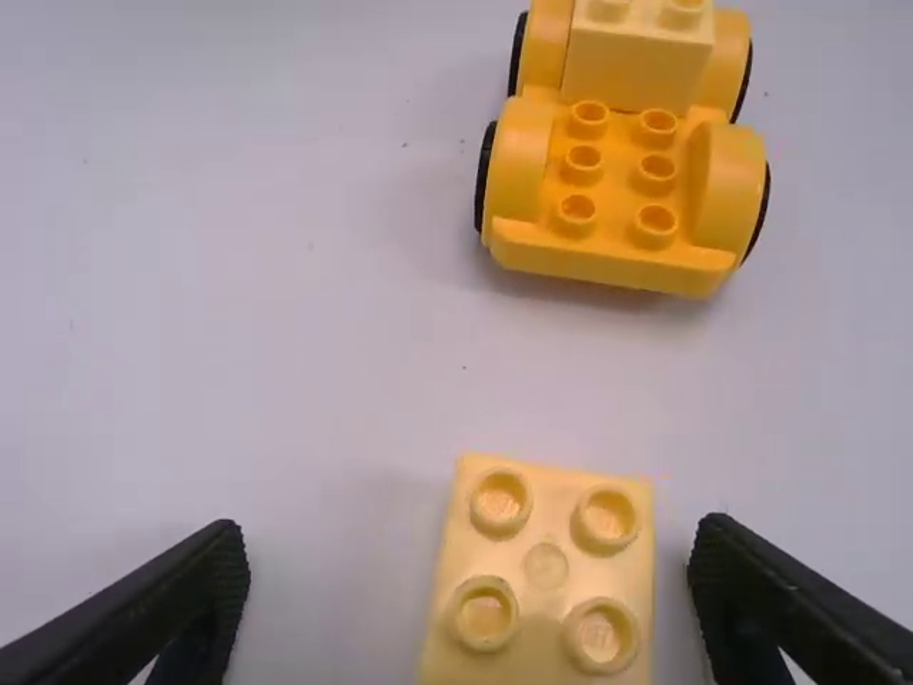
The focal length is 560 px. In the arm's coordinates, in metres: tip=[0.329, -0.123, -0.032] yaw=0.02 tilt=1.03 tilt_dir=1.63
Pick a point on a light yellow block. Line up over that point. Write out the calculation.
Light yellow block: pixel (544, 592)
Going straight down, the gripper lands at: (471, 550)
Gap right in the picture ≈ 0.011 m
Gap up in the picture ≈ -0.009 m
Picture right, in the arm's axes = (cos(yaw), sin(yaw)) = (cos(0.02), sin(0.02)) = (1.000, 0.020)
Picture up, in the arm's axes = (-sin(yaw), cos(yaw)) = (-0.020, 1.000)
Move = gap right × picture right + gap up × picture up = 0.011 × (1.000, 0.020) + (-0.009) × (-0.020, 1.000) = (0.011, -0.009) m
New position = tip + move = (0.329, -0.123) + (0.011, -0.009) = (0.340, -0.132) m
Distance to move = √(0.011² + (-0.009)²) = 0.014 m
Lined up already (within 0.02 m)? 0.014 < 0.02, so yes
